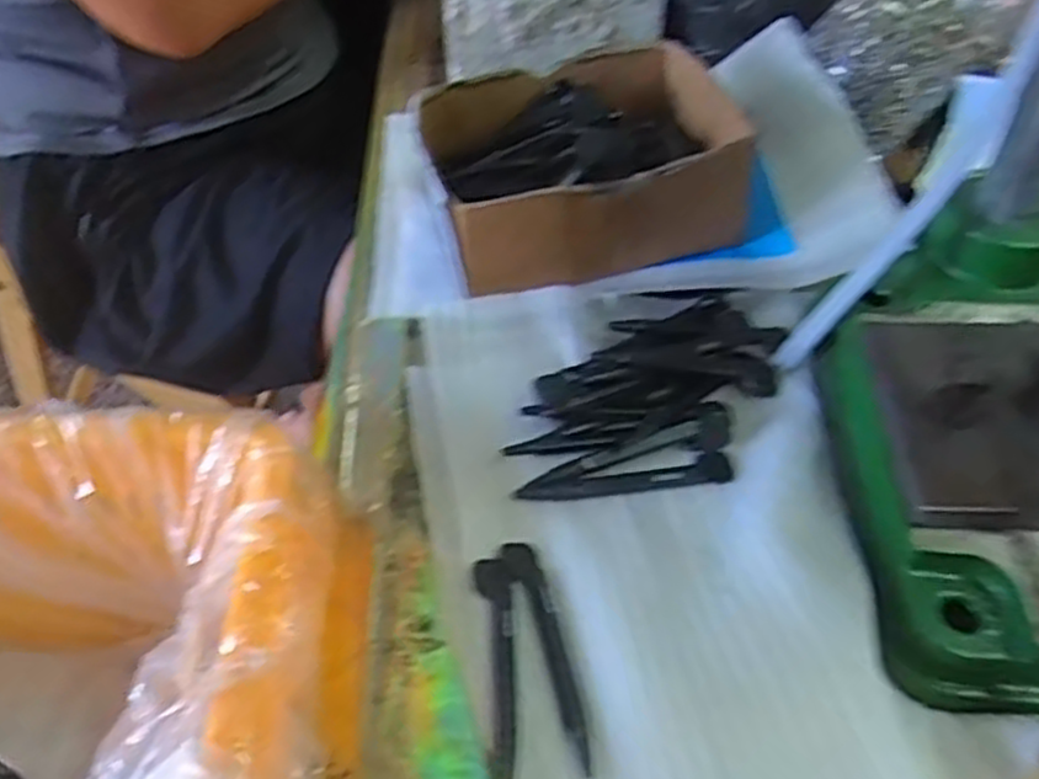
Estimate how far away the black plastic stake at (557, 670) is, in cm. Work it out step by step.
Endpoints: (506, 543), (592, 775)
True size ≈ 9.6 cm
Size in pixels = sqrt((592 - 506)^2 + (775 - 543)^2) = 247 px
Focal length ≈ 900 px
Depth = focal length * true size / size in pixels = 900 * 9.6 / 247 = 35.0 cm
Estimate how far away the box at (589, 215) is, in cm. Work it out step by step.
Endpoints: (446, 203), (756, 140)
True size ≈ 17.8 cm
Size in pixels = sqrt((756 - 446)^2 + (203 - 140)^2) = 316 px
Depth = focal length * true size / size in pixels = 900 * 17.8 / 316 = 50.7 cm
